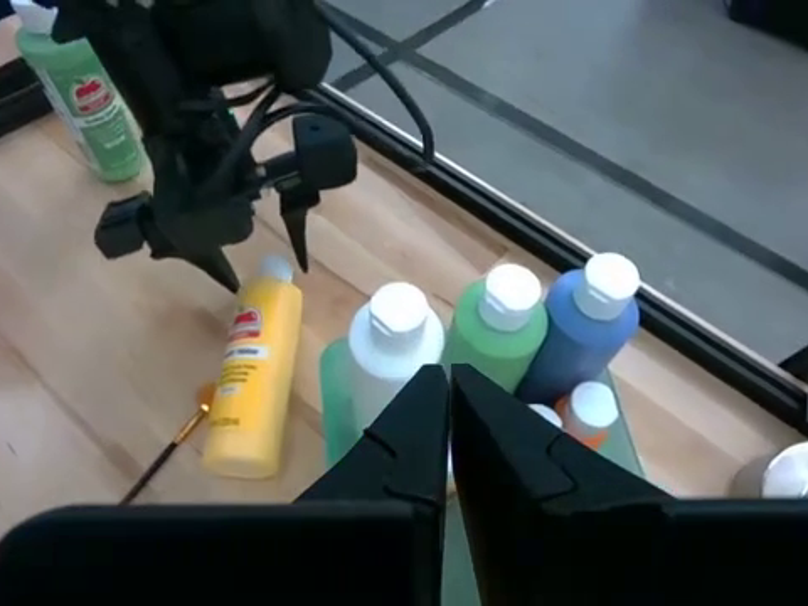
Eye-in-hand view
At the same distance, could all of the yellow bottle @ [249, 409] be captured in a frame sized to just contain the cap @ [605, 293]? No
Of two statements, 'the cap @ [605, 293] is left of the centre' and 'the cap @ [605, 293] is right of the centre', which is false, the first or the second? The first
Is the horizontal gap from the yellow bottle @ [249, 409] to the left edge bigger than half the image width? No
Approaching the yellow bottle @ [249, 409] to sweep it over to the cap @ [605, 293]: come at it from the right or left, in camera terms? Left
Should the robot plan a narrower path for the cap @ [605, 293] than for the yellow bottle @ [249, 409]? Yes
